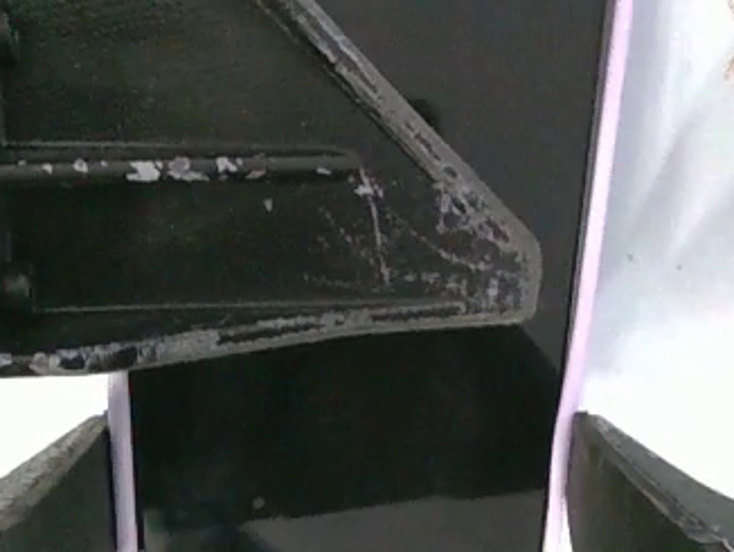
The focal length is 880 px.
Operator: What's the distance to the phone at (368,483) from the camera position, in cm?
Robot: 14.0 cm.
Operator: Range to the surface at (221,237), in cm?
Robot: 11.2 cm.
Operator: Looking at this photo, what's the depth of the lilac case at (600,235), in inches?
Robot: 5.6 in.
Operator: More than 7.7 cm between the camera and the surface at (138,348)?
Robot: Yes.
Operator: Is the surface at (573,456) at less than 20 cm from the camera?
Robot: Yes.
